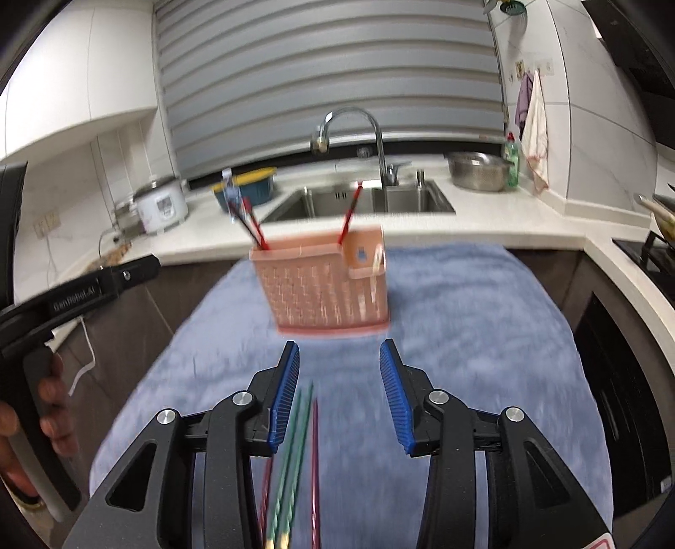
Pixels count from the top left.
Along the viewing direction, how far away is the pink perforated utensil basket?
Answer: 35.3 cm
how wide would u say the pink perforated utensil basket is
Answer: 17.6 cm
Determine the distance from the pink perforated utensil basket seen at 322,286 to the blue-grey fleece cloth seen at 472,317.
Answer: 23.4 cm
Let me know the depth of the red chopstick seen at 350,212.
Answer: 35.6 cm
The steel bowl seen at 472,170 or the blue-grey fleece cloth: which one is nearer the camera?
Answer: the blue-grey fleece cloth
